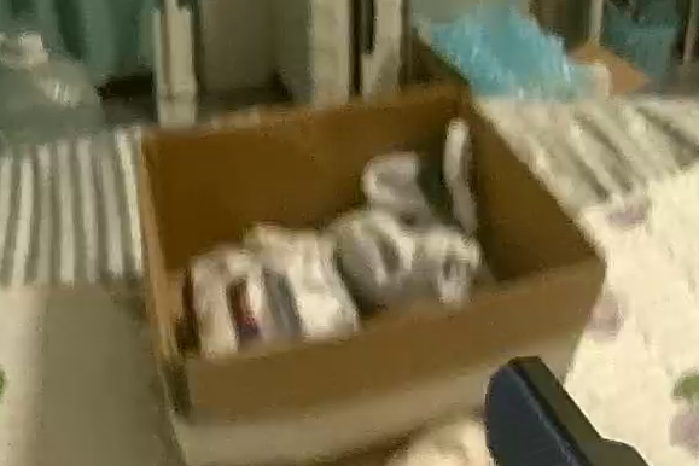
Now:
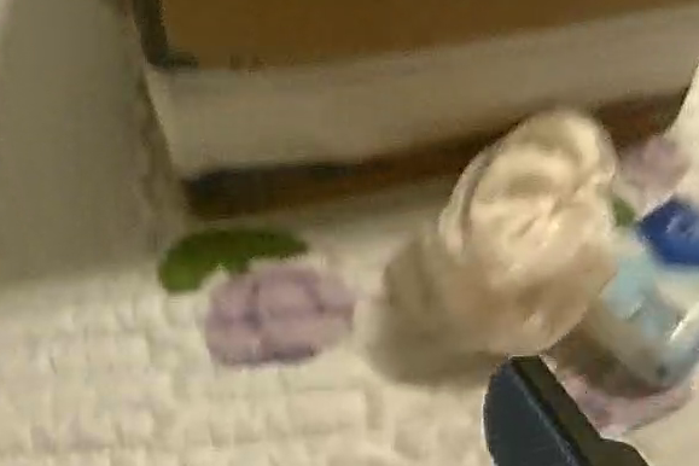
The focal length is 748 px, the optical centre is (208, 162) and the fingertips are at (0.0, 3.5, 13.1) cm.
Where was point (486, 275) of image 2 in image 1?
out of view
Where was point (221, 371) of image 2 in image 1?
out of view
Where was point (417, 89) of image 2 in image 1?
[357, 417]
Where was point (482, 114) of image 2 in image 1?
[402, 424]
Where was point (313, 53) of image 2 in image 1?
[285, 411]
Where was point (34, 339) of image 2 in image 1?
out of view
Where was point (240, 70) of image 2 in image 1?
[237, 422]
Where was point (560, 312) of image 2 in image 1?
out of view
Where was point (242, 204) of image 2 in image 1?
out of view
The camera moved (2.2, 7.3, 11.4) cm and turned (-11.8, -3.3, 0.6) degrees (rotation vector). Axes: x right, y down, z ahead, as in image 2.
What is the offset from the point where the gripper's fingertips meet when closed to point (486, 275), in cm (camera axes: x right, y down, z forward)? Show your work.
Match in image 1: out of view, so can't triangulate
Depth by eye: about 20.5 cm
Right of the camera: about 8.1 cm
Down from the camera: about 3.3 cm
Offset = (right, down, depth) - fingertips = (8.1, 3.3, 20.5) - (0.0, 3.5, 13.1) = (8.1, -0.2, 7.4) cm
Between the fingers? no
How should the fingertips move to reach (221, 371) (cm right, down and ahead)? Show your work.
Match in image 1: out of view, so can't triangulate
Depth by eye: about 22.3 cm
Right of the camera: about 0.4 cm
Down from the camera: about 6.4 cm
Offset = (right, down, depth) - fingertips = (0.4, 6.4, 22.3) - (0.0, 3.5, 13.1) = (0.4, 2.9, 9.2) cm
Between the fingers? no
